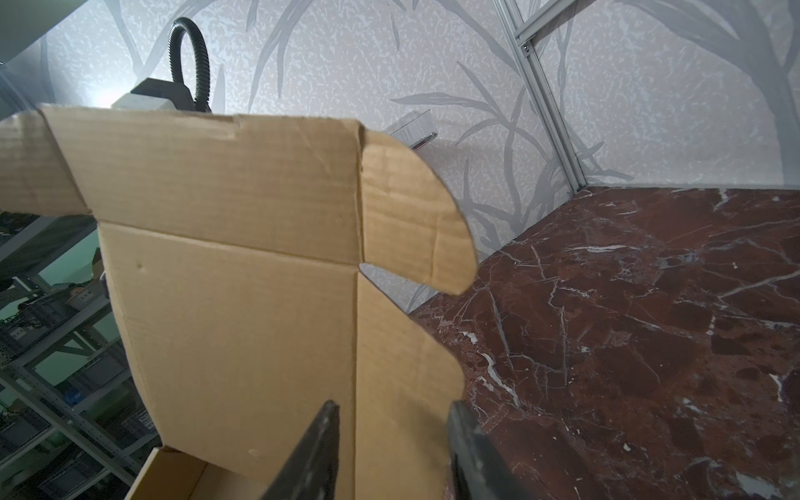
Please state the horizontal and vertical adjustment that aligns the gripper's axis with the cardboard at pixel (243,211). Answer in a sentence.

It needs 5.7 cm to the left and 5.0 cm up.

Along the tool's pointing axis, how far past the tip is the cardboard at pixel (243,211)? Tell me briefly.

Around 4.7 cm to go.

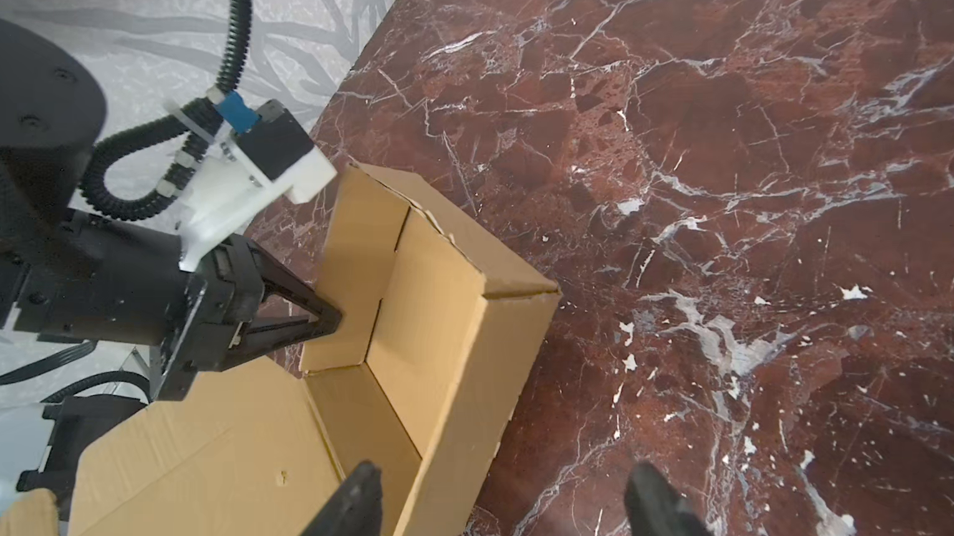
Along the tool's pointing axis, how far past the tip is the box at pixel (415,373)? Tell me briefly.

Around 17.2 cm to go.

